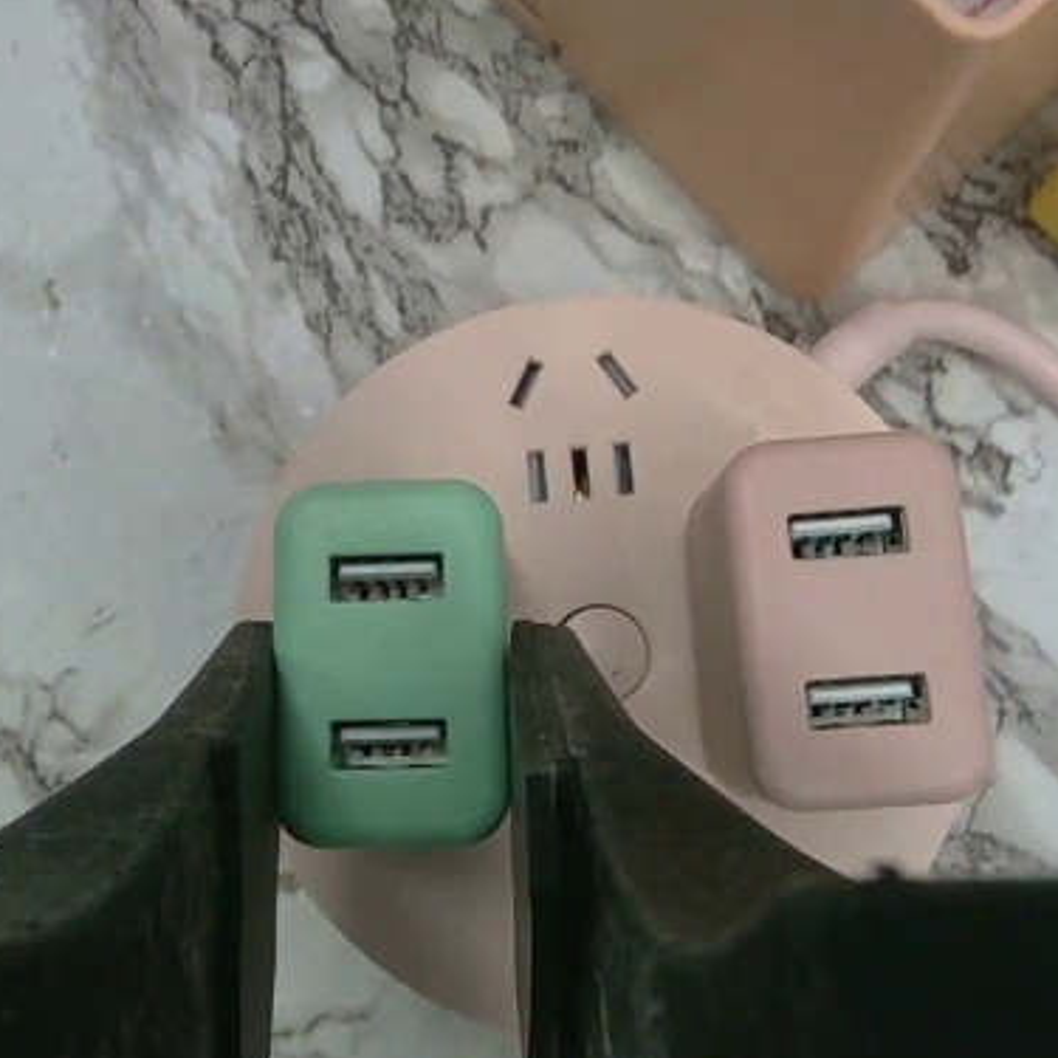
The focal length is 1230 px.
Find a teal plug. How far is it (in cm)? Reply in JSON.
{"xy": [382, 545], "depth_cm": 13.4}
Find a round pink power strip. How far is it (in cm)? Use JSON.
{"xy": [582, 404], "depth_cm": 17.8}
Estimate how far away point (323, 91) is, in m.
0.224
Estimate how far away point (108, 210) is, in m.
0.223
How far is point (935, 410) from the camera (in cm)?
20.7
